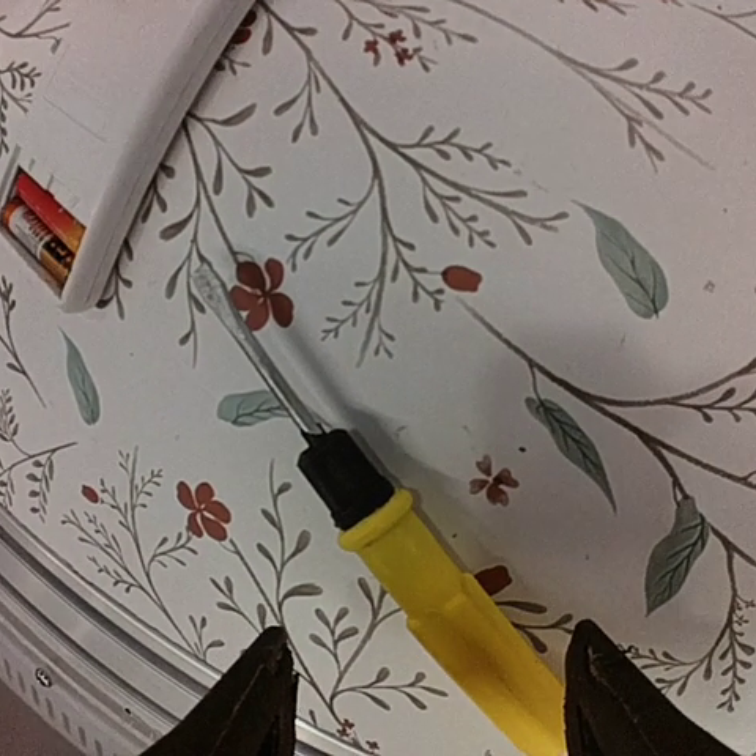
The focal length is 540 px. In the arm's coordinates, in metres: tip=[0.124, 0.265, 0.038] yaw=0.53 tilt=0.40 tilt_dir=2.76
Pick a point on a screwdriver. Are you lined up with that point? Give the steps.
Screwdriver: pixel (455, 621)
Spot straight below the gripper: (445, 611)
Offset right in the picture ~ 0.002 m
Offset up in the picture ~ -0.002 m
Picture right, in the arm's axes = (cos(yaw), sin(yaw)) = (cos(0.53), sin(0.53)) = (0.863, 0.506)
Picture up, in the arm's axes = (-sin(yaw), cos(yaw)) = (-0.506, 0.863)
Move = offset right * picture right + offset up * picture up = 0.002 * (0.863, 0.506) + (-0.002) * (-0.506, 0.863) = (0.003, -0.001) m
Target = tip + move = (0.124, 0.265) + (0.003, -0.001) = (0.127, 0.264) m
Length of the move = sqrt(0.003**2 + (-0.001)**2) = 0.003 m
Lined up (within 0.02 m)? 0.003 < 0.02, so yes
